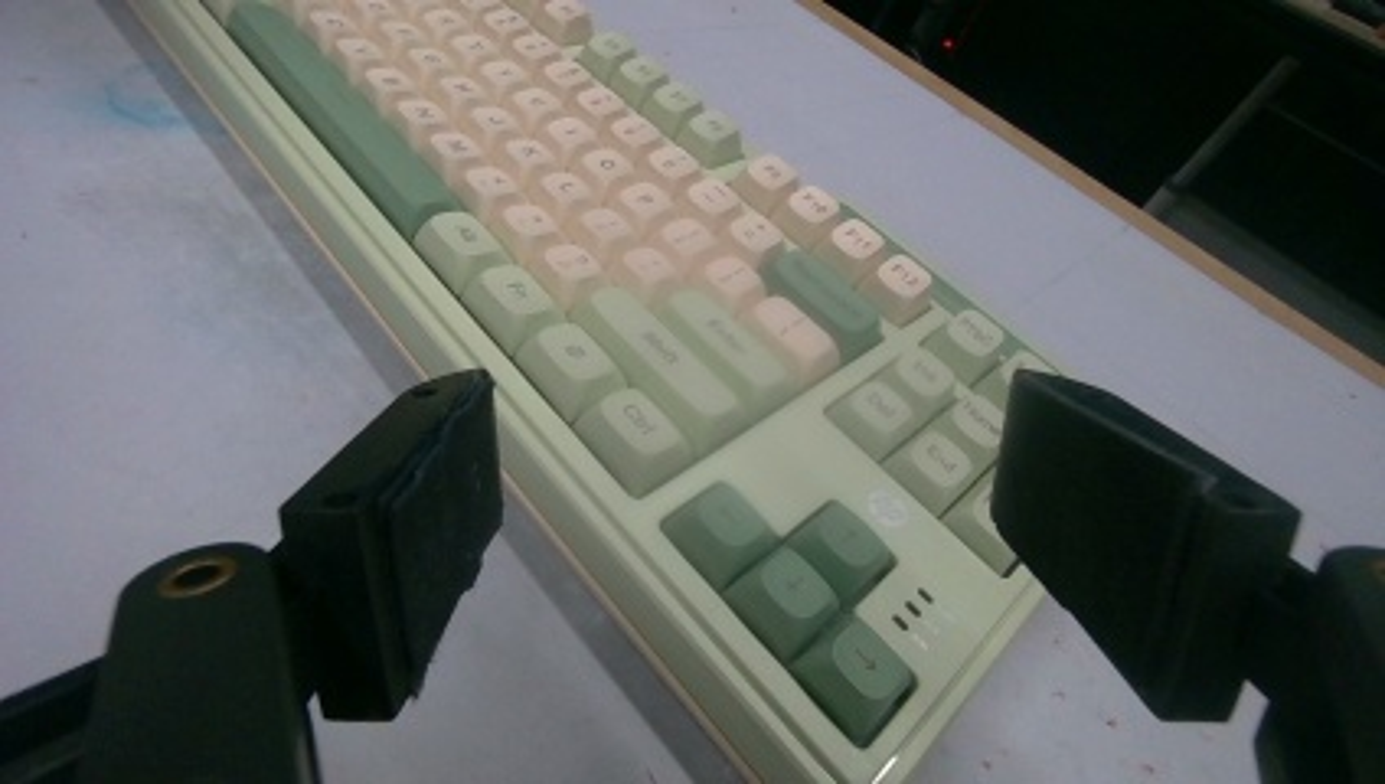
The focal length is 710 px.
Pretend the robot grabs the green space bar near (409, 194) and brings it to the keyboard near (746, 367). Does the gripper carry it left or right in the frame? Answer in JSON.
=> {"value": "right"}
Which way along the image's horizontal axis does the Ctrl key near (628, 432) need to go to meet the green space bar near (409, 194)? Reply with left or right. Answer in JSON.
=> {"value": "left"}
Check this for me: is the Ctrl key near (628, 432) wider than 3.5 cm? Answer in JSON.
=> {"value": false}
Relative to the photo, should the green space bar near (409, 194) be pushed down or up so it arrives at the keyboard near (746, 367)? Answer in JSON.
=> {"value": "down"}
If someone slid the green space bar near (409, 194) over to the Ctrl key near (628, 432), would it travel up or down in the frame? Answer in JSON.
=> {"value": "down"}
